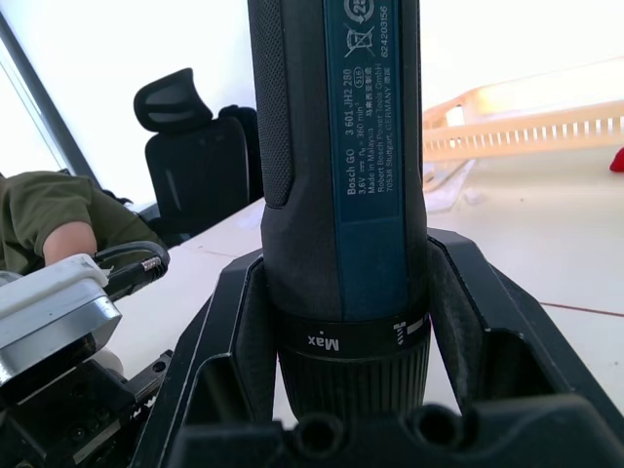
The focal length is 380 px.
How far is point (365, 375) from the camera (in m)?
0.08
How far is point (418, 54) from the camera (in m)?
0.07
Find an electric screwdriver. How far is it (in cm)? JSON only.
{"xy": [336, 62], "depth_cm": 6.4}
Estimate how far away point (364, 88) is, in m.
0.07
